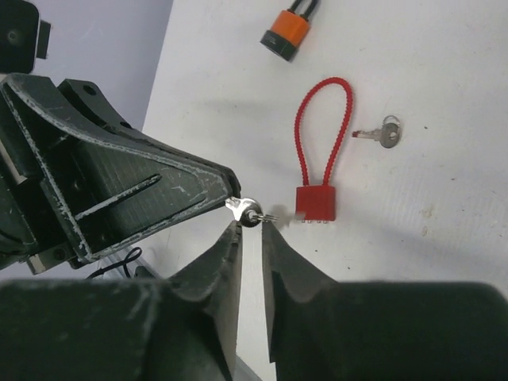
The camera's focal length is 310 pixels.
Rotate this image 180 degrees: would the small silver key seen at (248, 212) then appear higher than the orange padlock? yes
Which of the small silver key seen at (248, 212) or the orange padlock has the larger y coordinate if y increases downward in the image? the small silver key
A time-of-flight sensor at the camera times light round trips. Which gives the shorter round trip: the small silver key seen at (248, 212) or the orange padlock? the small silver key
